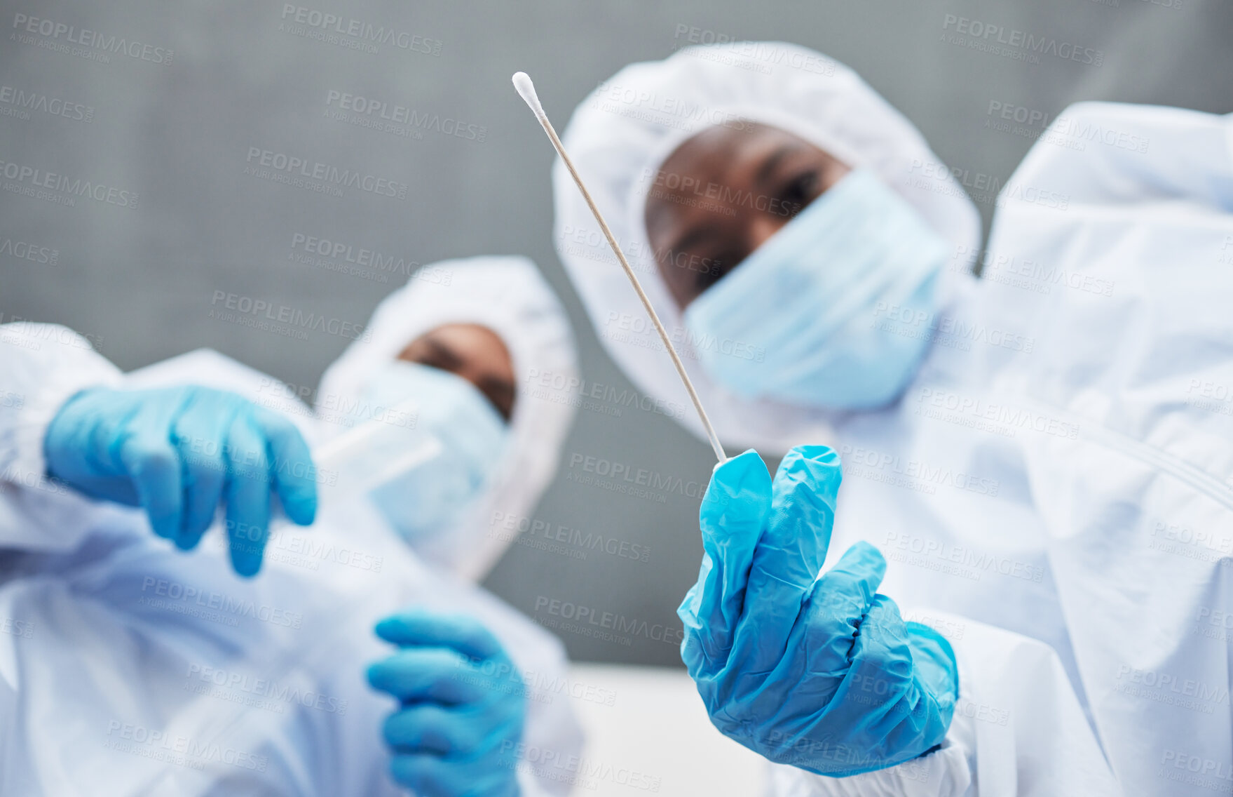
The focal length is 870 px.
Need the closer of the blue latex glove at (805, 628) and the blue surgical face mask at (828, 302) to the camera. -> Pretty sure it's the blue latex glove.
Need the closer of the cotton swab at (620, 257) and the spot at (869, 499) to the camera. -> Pretty sure it's the cotton swab at (620, 257).
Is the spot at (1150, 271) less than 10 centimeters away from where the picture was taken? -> Nope.
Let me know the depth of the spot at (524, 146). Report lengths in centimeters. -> Somewhere near 59.7 centimeters.
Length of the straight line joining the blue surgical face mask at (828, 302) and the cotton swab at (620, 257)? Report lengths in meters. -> About 0.159 meters, straight-line.
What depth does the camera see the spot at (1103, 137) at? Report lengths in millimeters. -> About 357 millimeters.
